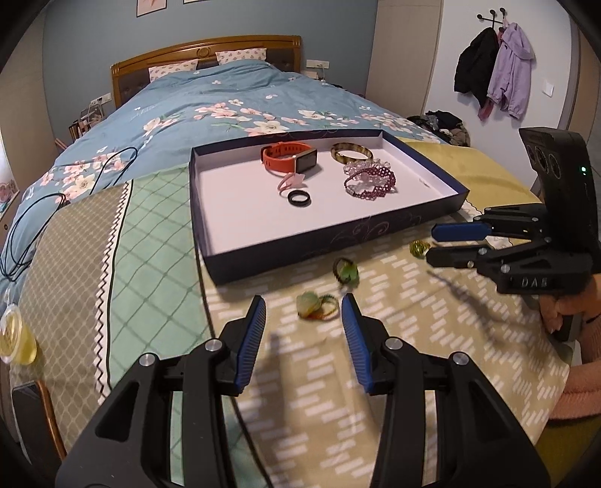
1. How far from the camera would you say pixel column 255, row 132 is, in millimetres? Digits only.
489
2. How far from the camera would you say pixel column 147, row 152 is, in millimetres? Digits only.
415
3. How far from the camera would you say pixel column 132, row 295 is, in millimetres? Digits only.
136
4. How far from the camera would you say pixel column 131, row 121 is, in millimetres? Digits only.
671
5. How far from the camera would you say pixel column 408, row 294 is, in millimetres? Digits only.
160
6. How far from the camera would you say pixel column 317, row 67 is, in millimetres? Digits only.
1886
